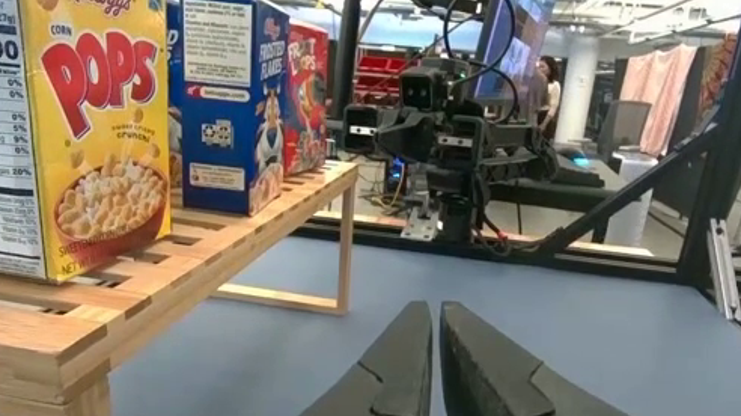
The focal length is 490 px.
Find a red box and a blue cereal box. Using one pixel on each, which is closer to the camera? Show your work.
Red box: at (304, 127), depth ≈ 38.7 cm
Blue cereal box: at (234, 26), depth ≈ 25.3 cm
Depths: 25.3 < 38.7
Closer to the camera: blue cereal box
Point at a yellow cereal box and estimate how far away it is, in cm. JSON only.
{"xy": [47, 27], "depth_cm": 15.5}
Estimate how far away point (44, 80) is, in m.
0.156
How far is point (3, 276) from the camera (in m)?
0.178
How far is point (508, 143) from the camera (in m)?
0.814
